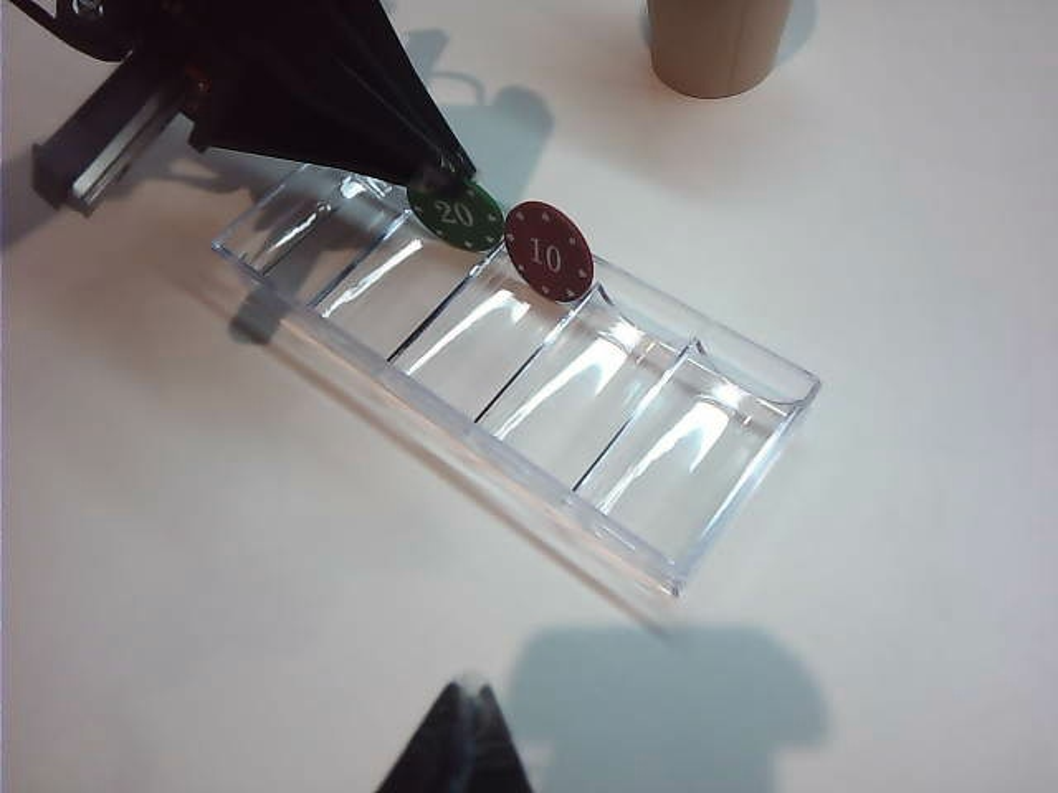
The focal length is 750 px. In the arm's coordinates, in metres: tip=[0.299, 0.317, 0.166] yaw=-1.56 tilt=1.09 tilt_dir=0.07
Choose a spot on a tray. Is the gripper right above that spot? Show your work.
Tray: at (728, 481)
Where the gripper would land: (558, 771)
Offset right in the image ≈ 0.054 m
Offset up in the image ≈ 0.082 m
Image right, in the arm's axes = (cos(yaw), sin(yaw)) = (cos(-1.56), sin(-1.56)) = (0.011, -1.000)
Image up, in the arm's axes = (-sin(yaw), cos(yaw)) = (1.000, 0.011)
Move = offset right · image right + offset up · image up = 0.054 · (0.011, -1.000) + 0.082 · (1.000, 0.011) = (0.083, -0.053) m
New position = tip + move = (0.299, 0.317) + (0.083, -0.053) = (0.382, 0.264) m
Distance to move = √(0.083² + (-0.053)²) = 0.098 m
Lined up (within 0.02 m)? 0.098 ≥ 0.02, so no
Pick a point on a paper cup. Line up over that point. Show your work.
Paper cup: at (718, 43)
Where the gripper would land: (558, 771)
Offset right in the image ≈ 0.063 m
Offset up in the image ≈ 0.248 m
Image right, in the arm's axes = (cos(yaw), sin(yaw)) = (cos(-1.56), sin(-1.56)) = (0.011, -1.000)
Image up, in the arm's axes = (-sin(yaw), cos(yaw)) = (1.000, 0.011)
Move = offset right · image right + offset up · image up = 0.063 · (0.011, -1.000) + 0.248 · (1.000, 0.011) = (0.249, -0.060) m
New position = tip + move = (0.299, 0.317) + (0.249, -0.060) = (0.548, 0.257) m
Distance to move = √(0.249² + (-0.060)²) = 0.256 m
Lined up before moving (within 0.02 m)? 0.256 ≥ 0.02, so no
